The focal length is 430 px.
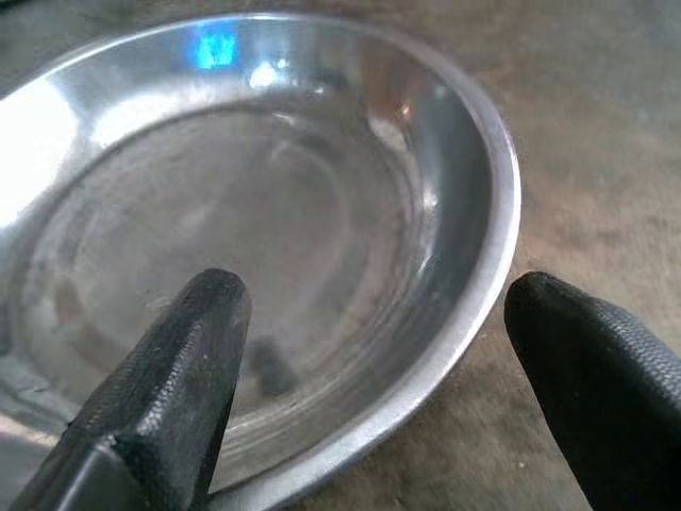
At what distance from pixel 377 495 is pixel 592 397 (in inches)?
2.24

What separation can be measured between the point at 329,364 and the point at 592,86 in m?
0.165

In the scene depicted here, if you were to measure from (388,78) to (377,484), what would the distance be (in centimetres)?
13.2

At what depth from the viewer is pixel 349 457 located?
8.1 centimetres

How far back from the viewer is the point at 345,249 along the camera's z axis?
146mm

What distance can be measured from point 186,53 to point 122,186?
0.198ft

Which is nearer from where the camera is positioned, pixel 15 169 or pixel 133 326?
pixel 133 326

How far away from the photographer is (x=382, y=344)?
12.0 cm

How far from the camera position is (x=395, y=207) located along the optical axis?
5.97 inches

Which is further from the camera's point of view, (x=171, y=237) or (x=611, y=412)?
(x=171, y=237)

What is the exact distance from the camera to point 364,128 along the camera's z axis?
0.171 meters

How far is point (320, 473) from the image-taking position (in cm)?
7.9

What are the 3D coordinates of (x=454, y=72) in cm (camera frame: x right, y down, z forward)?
(3.7, -5.8, 14.1)

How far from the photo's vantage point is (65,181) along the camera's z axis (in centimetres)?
17.3

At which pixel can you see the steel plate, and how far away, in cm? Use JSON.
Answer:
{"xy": [319, 212], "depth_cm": 15.8}

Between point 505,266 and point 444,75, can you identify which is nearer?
point 505,266

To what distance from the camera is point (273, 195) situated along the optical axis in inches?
6.50

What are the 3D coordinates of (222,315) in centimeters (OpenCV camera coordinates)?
(-2.2, 1.2, 8.0)
